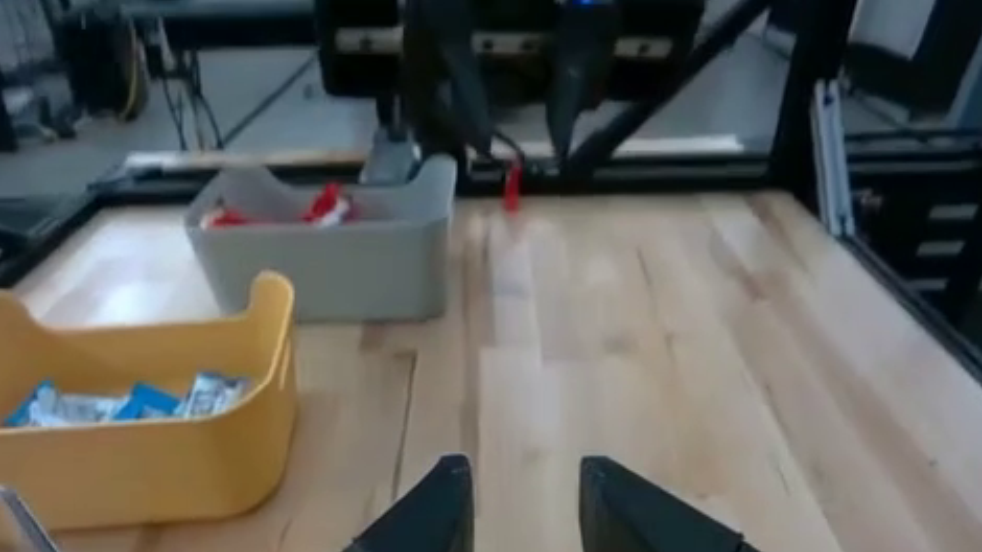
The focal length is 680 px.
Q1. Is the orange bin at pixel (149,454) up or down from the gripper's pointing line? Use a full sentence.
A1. In the end effector's frame, the vertical direction toward the orange bin at pixel (149,454) is down.

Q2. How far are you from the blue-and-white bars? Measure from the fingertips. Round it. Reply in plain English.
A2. Straight-line range from the fingertips to the blue-and-white bars: 0.36 m.

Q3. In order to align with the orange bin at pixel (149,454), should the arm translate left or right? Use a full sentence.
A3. Measured against the claw, the orange bin lies left.

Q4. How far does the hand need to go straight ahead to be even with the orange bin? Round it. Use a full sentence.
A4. For the fingertips to be even with the orange bin, the arm must advance 0.18 m.

